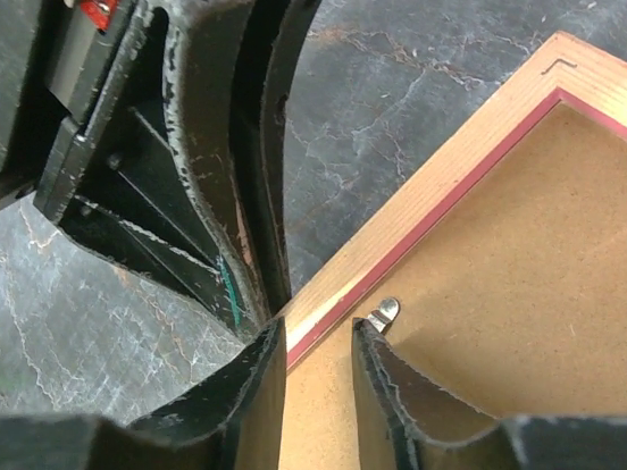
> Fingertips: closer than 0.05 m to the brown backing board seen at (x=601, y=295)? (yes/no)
no
